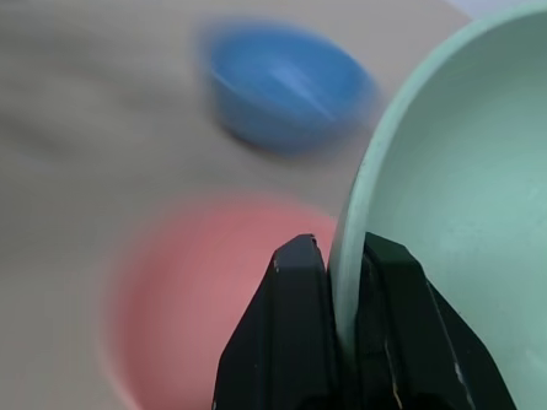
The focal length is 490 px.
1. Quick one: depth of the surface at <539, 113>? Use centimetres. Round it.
It's about 12 centimetres away.
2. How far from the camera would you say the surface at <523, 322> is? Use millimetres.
Looks like 128 millimetres.
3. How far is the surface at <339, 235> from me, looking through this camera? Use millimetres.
Around 79 millimetres.
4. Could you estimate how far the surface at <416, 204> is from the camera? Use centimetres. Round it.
Somewhere near 12 centimetres.
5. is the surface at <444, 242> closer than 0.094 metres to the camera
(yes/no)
No.
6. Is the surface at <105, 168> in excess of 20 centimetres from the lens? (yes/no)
Yes.
